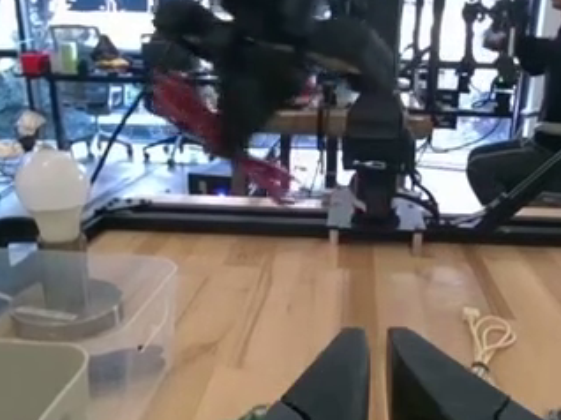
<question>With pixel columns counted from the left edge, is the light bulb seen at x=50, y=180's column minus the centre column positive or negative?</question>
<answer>negative</answer>
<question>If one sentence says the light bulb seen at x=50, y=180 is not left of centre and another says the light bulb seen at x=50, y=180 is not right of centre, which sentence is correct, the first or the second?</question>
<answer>the second</answer>
